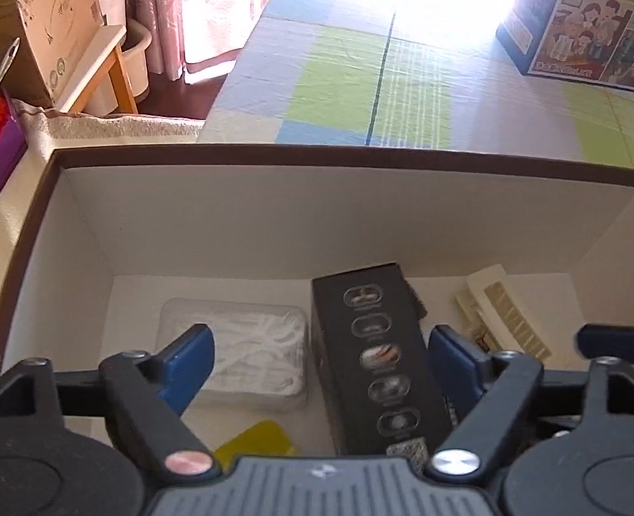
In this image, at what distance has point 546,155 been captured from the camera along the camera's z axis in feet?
1.276

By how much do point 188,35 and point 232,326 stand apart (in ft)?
4.830

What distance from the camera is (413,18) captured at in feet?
1.638

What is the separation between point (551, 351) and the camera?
0.822 ft

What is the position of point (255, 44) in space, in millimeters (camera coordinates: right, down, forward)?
(-65, -222, 439)

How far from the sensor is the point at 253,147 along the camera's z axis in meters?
0.207

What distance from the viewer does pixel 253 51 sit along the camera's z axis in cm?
43.2

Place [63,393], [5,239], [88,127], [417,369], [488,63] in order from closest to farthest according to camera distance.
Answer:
1. [63,393]
2. [417,369]
3. [488,63]
4. [5,239]
5. [88,127]

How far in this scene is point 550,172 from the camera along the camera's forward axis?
0.727 feet

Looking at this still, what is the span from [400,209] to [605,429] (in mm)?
187

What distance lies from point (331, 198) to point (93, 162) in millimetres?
121

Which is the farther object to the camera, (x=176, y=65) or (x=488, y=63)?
(x=176, y=65)

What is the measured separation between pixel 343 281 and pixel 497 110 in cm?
31.0

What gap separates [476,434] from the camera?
6.8cm

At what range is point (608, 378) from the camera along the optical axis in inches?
3.15

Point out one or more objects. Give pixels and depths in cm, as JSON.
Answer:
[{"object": "brown-rimmed box", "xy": [345, 154], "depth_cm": 21.2}]

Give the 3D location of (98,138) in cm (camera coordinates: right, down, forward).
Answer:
(-40.3, -21.3, 74.8)
